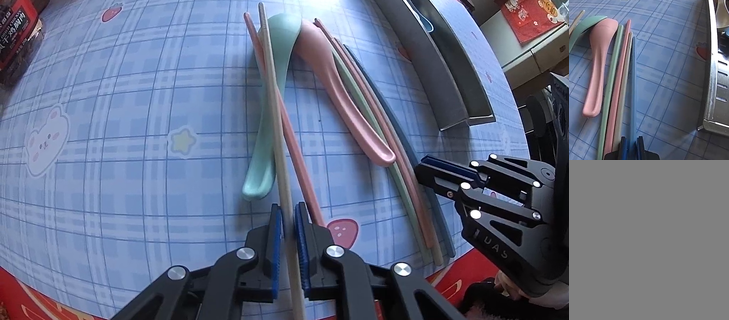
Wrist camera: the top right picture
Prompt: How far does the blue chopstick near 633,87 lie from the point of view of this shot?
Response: 14.8 cm.

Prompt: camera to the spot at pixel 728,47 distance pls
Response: 17.8 cm.

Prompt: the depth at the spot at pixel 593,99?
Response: 13.3 cm.

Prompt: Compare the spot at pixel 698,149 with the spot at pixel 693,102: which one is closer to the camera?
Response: The spot at pixel 698,149.

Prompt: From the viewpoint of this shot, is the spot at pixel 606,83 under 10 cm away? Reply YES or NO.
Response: NO.

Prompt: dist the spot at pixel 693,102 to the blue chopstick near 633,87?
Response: 6.3 cm.

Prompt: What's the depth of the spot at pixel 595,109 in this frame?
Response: 12.3 cm.

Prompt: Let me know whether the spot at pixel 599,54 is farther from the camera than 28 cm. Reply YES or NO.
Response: NO.

